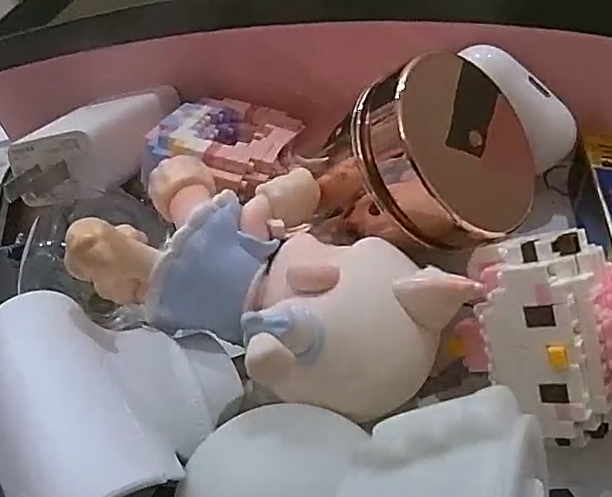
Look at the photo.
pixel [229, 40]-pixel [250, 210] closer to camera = pixel [250, 210]
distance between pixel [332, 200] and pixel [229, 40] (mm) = 79
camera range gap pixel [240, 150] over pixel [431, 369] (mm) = 48
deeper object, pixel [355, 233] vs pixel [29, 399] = pixel [355, 233]
